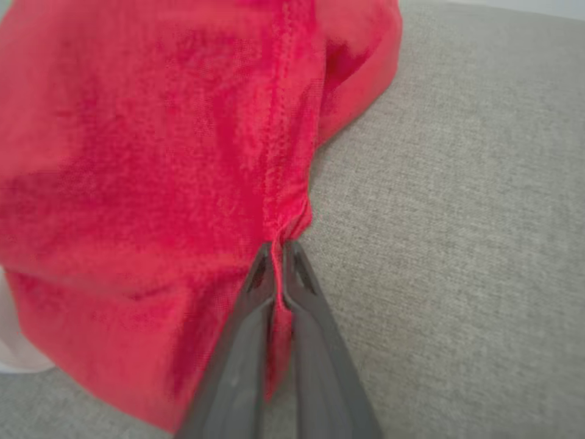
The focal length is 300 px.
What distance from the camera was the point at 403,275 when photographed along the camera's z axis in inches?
3.78

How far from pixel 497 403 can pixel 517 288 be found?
3.5 centimetres

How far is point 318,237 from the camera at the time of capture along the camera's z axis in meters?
0.104

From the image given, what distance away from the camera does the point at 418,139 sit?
0.415 feet

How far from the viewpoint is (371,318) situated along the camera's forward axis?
9.0cm

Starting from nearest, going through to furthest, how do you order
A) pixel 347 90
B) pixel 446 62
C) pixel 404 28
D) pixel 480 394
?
1. pixel 480 394
2. pixel 347 90
3. pixel 446 62
4. pixel 404 28

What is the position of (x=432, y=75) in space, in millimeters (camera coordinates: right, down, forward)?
(71, -73, 151)

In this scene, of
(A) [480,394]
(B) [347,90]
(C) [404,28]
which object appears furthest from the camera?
(C) [404,28]

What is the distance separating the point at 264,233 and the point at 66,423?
8.0 cm

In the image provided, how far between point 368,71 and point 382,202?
0.062 meters

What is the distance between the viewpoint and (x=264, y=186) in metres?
0.102

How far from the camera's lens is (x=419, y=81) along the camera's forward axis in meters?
0.149

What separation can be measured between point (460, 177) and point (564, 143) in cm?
5.4

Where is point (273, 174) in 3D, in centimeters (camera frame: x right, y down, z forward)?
(-0.6, -1.5, 10.2)

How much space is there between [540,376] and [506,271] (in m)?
0.031

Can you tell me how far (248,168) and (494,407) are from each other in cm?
9.9

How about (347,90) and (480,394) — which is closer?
(480,394)

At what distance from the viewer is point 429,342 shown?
0.086m

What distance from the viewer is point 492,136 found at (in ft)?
0.415

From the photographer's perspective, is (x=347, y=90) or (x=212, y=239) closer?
(x=212, y=239)

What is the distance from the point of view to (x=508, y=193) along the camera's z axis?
11.1 centimetres

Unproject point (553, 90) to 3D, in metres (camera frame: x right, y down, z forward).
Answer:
(0.130, -0.064, 0.145)
